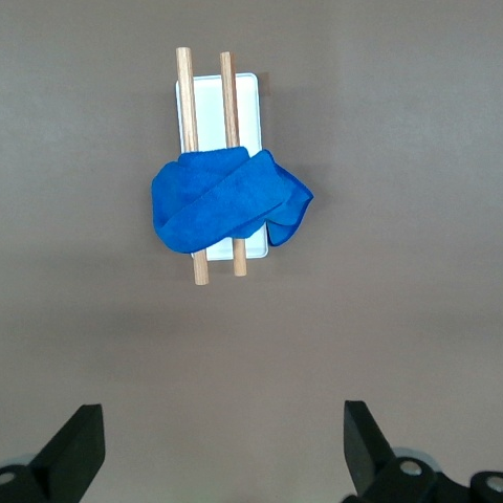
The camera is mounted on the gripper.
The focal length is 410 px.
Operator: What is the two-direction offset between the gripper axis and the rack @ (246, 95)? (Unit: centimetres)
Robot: right: 0.3cm, then up: 23.6cm
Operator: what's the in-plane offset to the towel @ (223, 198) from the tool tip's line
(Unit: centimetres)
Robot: left: 1.8cm, then up: 9.8cm
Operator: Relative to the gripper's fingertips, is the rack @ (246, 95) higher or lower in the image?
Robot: higher
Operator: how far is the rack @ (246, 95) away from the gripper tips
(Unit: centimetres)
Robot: 44.8cm
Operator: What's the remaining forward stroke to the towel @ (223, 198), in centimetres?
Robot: 25.9cm
